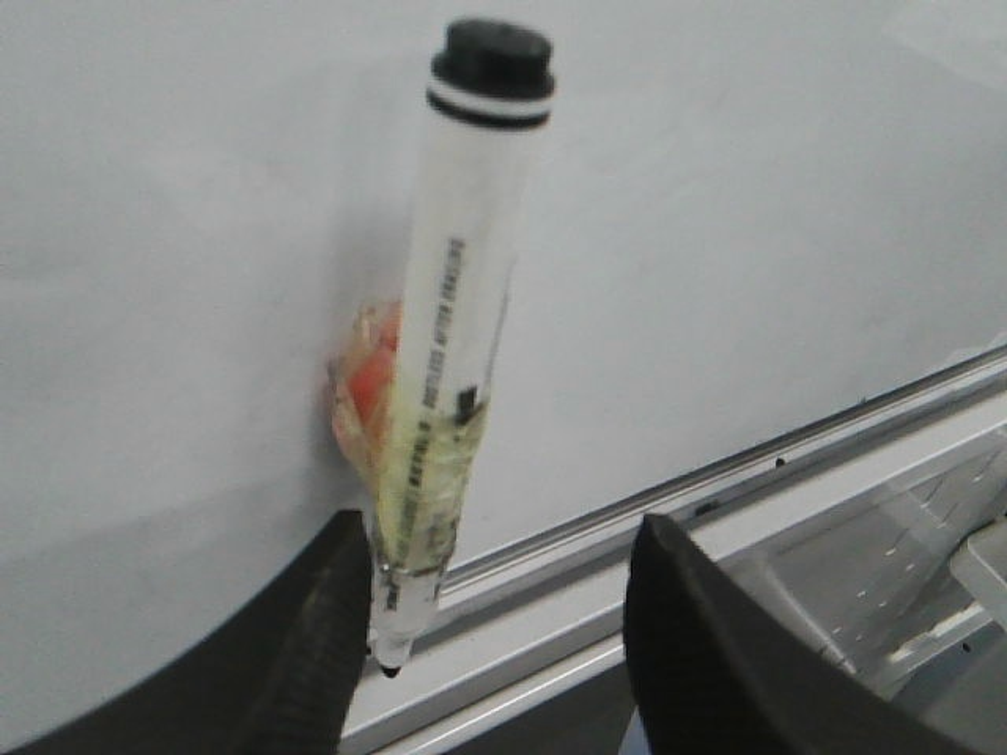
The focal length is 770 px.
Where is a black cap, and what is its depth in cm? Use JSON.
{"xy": [494, 58], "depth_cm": 9.0}
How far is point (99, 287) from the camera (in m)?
0.106
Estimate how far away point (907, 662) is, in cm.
64.2
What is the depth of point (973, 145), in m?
0.189
